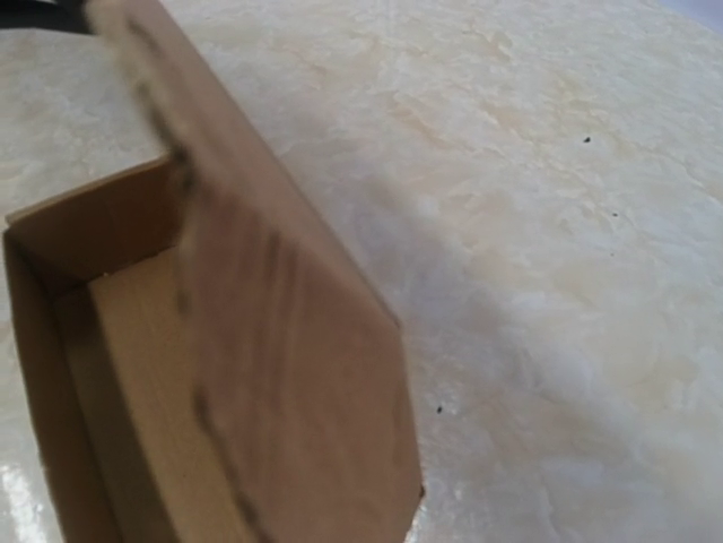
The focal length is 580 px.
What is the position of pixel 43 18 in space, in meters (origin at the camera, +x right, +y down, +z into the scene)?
(-0.130, -0.105, 0.211)

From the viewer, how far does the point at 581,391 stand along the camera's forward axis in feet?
0.748

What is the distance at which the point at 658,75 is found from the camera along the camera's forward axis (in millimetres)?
391

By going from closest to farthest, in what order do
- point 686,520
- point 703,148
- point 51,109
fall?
point 686,520 → point 703,148 → point 51,109

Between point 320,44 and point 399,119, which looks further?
point 320,44

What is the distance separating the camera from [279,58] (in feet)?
1.339

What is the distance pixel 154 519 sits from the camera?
195mm

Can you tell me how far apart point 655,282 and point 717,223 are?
0.068m

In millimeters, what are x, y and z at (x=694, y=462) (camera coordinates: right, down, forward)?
(135, 76, 204)

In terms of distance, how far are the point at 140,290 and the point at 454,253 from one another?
152 mm

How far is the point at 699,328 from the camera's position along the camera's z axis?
246mm

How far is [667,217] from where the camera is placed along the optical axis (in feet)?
0.962

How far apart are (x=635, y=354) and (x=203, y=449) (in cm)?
18.7

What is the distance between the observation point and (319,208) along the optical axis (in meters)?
0.302

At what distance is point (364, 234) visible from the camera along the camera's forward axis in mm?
289

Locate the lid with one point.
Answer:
(282,338)

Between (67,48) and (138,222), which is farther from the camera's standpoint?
(67,48)

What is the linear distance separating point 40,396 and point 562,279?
0.752ft
